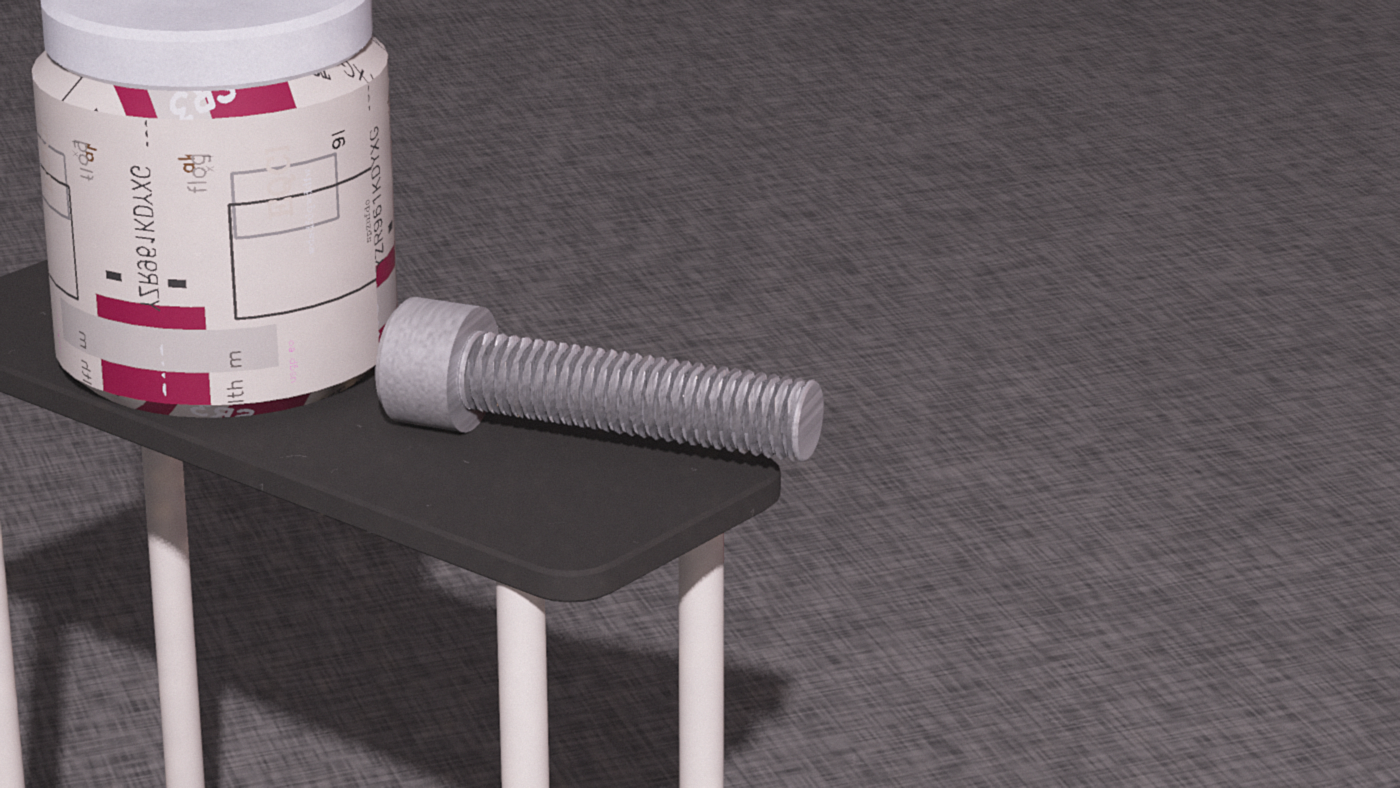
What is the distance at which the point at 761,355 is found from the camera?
1.476 m

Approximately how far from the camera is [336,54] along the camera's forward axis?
0.833m

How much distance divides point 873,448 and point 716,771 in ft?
1.736

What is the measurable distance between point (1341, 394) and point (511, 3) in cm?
66.8

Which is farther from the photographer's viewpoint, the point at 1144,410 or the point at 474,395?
the point at 1144,410

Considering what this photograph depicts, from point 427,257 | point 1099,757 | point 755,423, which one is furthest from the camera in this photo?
point 427,257

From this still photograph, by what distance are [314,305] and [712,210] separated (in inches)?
31.59

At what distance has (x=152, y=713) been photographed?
118.7cm

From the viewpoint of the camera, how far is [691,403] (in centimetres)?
81.4

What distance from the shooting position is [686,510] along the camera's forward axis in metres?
0.804

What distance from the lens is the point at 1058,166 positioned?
1694 mm

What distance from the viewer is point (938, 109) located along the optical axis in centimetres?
177.4

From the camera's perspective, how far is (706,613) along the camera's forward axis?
0.849 meters

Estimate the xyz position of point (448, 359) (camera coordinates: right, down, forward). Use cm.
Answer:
(-6.0, -0.8, 82.7)

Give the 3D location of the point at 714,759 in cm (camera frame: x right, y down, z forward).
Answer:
(0.4, 9.2, 86.6)

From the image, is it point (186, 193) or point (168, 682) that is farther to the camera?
point (168, 682)

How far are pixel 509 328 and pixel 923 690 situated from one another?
0.368m

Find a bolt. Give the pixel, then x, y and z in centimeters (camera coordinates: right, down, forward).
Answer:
(583, 387), at (-2.8, -0.2, 82.2)
